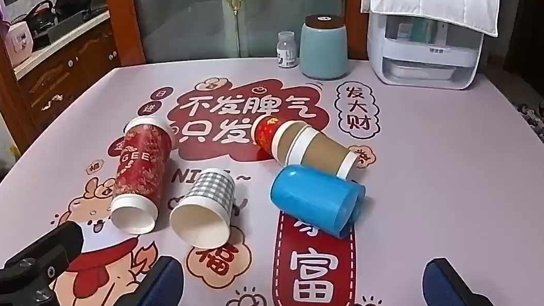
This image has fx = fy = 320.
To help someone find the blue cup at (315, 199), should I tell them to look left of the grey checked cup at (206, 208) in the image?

no

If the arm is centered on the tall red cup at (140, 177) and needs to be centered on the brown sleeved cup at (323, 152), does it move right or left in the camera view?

right

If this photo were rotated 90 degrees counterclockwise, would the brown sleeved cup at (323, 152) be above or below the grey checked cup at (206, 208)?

above

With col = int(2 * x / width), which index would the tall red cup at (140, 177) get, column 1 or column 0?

column 0

